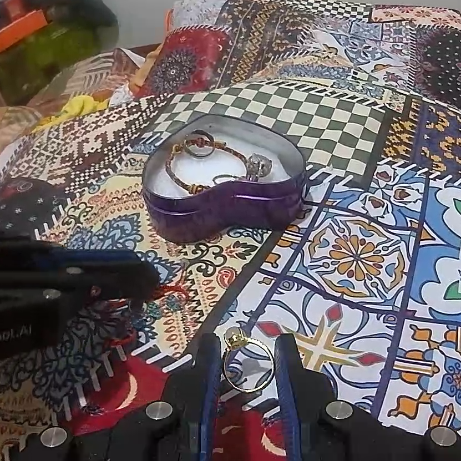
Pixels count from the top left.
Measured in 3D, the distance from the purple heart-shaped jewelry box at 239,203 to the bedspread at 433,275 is 0.121 meters.
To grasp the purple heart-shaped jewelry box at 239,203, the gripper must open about 0.098 meters.
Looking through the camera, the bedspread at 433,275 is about 0.174 meters away.
